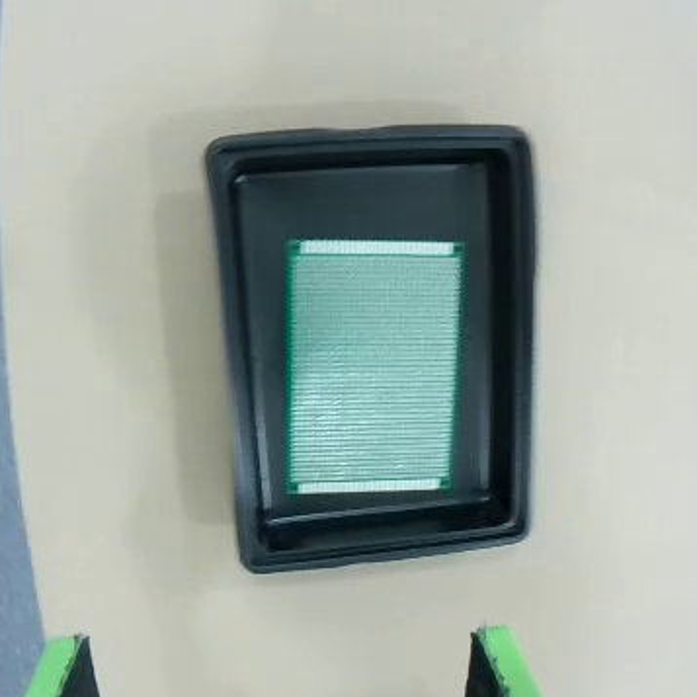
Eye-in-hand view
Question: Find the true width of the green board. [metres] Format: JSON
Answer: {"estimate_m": 0.081}

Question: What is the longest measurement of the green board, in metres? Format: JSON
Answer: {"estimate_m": 0.120}

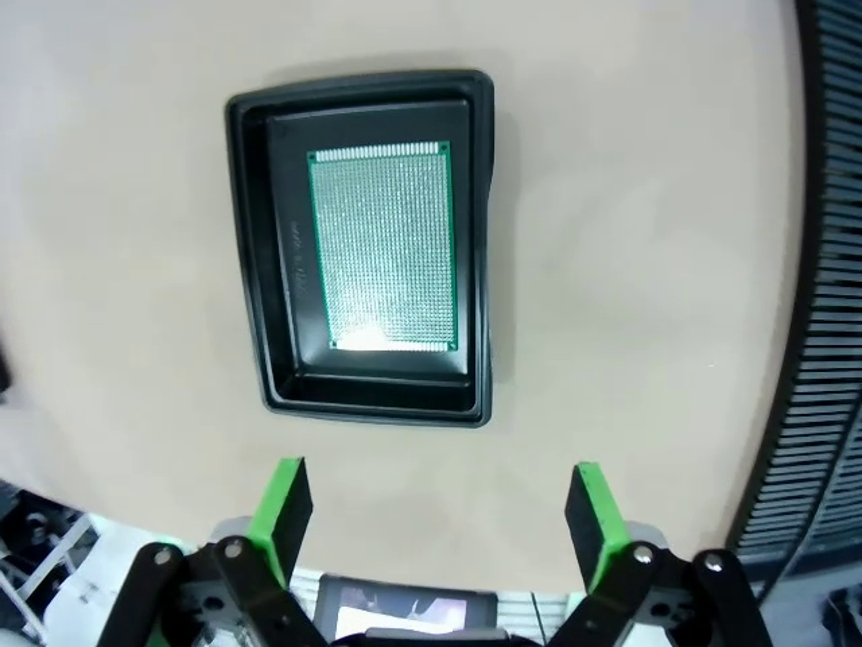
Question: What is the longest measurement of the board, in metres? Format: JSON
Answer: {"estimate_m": 0.120}

